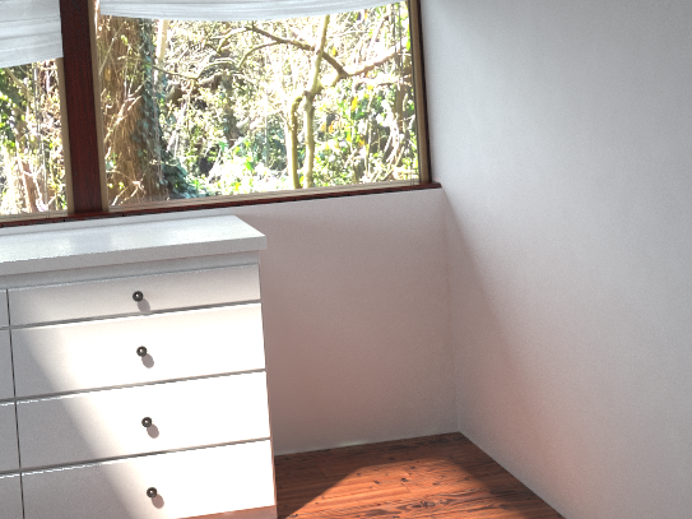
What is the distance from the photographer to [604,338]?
312 cm

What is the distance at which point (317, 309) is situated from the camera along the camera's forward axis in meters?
4.09

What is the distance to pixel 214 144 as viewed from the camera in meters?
4.02

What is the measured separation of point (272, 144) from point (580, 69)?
139 centimetres

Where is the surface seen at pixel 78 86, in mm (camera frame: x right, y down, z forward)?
(-950, -610, 3854)

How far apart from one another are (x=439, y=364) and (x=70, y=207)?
1.47m

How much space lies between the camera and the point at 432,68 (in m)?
4.11

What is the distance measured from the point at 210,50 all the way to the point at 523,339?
1479mm

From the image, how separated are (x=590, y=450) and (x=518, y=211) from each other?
2.42 feet

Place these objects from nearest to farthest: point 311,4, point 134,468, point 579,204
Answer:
1. point 579,204
2. point 134,468
3. point 311,4

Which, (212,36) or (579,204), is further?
(212,36)

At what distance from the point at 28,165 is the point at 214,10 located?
860mm

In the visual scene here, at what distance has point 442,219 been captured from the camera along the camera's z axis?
4173mm

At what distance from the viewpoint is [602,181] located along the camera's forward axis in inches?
118

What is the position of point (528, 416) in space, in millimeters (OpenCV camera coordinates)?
(565, 481, 3678)

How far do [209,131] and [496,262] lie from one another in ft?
3.67

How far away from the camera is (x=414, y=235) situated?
4151 millimetres

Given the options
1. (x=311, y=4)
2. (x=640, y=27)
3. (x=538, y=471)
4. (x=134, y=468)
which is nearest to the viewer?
(x=640, y=27)

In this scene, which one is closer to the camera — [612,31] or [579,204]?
[612,31]

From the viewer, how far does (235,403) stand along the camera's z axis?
3.44 metres

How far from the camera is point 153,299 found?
3328mm

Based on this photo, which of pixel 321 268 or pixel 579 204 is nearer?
pixel 579 204

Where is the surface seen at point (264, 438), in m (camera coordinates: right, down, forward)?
(-0.25, 0.54, 3.51)
